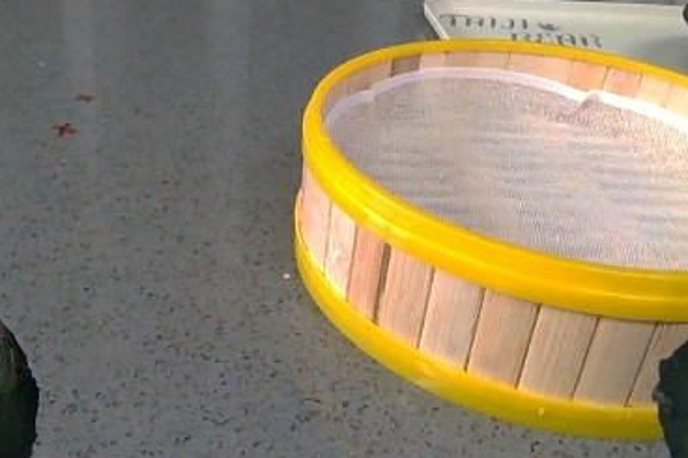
Question: Straight-line distance, gripper fingertips to the round wooden steamer basket near (550, 343)? Reply in plain English.
Answer: Distance from the claw tips to the round wooden steamer basket near (550, 343) is estimated at 6.4 in.

